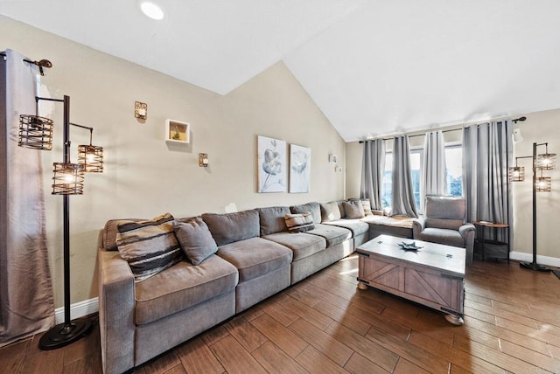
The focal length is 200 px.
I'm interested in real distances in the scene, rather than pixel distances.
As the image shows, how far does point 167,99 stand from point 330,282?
9.37 feet

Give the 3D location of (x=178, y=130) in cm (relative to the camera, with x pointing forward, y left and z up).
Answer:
(234, 116, 65)

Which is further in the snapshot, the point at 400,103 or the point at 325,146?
the point at 325,146

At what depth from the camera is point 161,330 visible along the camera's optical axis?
1362 mm

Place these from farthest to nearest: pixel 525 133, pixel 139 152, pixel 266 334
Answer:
pixel 525 133
pixel 139 152
pixel 266 334

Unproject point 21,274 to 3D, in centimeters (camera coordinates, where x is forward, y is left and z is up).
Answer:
(151, 193, -66)

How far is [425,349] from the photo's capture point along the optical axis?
145 centimetres

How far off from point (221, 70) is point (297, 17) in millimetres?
974

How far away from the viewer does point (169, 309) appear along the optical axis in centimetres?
136

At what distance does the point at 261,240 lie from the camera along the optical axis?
8.31 feet

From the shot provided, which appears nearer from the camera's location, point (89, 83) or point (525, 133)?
point (89, 83)

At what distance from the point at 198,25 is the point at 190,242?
1.91 meters

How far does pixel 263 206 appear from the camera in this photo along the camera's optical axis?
131 inches

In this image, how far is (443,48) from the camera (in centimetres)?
262

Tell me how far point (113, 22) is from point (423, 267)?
11.3ft

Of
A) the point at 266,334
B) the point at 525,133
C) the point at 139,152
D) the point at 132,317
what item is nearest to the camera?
the point at 132,317

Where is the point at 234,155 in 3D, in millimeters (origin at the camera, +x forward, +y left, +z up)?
(2891, 654, 455)

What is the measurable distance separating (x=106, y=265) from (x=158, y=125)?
1.46m

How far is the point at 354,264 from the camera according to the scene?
3008 millimetres

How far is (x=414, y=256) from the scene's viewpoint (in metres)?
2.09

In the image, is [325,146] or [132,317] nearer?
[132,317]

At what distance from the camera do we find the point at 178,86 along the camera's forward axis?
2361 mm

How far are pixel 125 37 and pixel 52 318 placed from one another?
2445 millimetres
